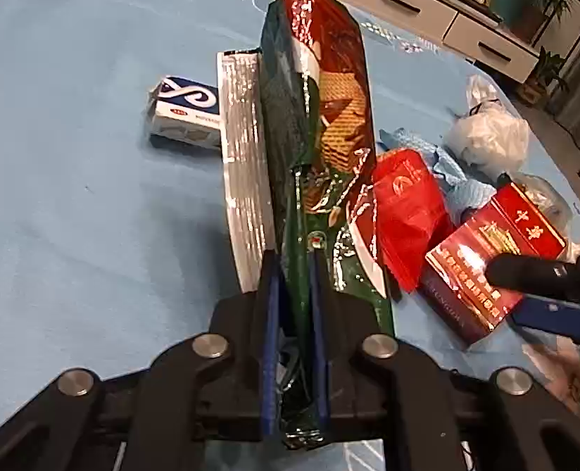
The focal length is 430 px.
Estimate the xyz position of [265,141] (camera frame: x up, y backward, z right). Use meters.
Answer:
(0.030, -0.137, -0.008)

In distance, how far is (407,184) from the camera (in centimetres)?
22.2

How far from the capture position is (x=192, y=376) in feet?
0.246

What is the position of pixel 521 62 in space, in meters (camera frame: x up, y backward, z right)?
(0.887, -1.969, 1.272)

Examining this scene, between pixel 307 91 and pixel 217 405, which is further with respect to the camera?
pixel 307 91

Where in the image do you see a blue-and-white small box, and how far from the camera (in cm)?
(189, 115), 21.3 cm

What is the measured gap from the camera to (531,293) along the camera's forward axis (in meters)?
0.173

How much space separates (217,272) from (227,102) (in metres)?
0.078

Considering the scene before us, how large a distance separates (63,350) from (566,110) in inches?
120.10

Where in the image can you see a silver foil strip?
[242,160]

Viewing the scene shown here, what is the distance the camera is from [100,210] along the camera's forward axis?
182mm

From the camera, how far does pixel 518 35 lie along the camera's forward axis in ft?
6.621

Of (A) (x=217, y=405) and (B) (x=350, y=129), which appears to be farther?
(B) (x=350, y=129)

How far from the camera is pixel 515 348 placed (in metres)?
0.230

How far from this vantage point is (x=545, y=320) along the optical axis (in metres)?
0.223

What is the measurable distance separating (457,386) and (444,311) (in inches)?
5.95

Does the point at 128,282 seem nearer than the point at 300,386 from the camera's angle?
No

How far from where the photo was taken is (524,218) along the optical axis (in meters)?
0.236

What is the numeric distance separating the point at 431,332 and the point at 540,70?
8.750 feet
